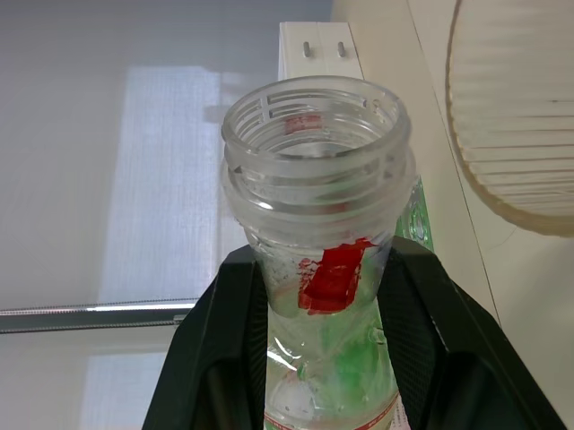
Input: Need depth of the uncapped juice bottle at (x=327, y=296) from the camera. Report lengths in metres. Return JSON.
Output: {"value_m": 0.073}
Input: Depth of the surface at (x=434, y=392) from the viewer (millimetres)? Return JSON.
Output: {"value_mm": 62}
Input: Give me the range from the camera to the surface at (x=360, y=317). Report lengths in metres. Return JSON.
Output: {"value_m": 0.085}
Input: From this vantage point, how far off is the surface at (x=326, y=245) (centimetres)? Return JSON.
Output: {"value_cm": 6.4}
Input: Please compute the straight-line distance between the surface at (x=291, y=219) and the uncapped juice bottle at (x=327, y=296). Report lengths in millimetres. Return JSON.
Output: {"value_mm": 20}
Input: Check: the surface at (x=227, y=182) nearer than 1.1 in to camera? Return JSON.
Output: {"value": false}
